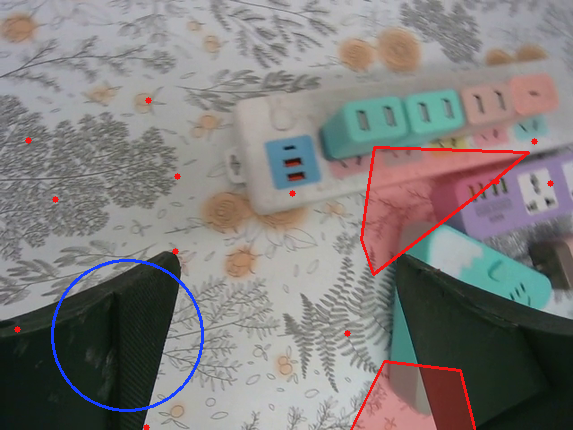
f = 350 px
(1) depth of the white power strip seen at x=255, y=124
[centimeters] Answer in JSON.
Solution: {"result_cm": 23.9}
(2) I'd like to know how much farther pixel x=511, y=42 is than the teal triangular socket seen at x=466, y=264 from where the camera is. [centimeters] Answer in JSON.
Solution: {"result_cm": 8.9}
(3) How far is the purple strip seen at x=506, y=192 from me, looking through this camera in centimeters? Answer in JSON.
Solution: {"result_cm": 28.0}
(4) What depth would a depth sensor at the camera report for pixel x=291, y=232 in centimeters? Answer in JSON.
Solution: {"result_cm": 26.7}
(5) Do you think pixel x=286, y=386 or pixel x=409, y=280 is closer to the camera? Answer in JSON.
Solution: {"result": "pixel x=409, y=280"}
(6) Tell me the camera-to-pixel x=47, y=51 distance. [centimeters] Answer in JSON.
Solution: {"result_cm": 24.1}
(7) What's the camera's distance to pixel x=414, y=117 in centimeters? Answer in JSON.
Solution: {"result_cm": 21.3}
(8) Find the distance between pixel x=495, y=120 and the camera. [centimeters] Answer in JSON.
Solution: {"result_cm": 23.0}
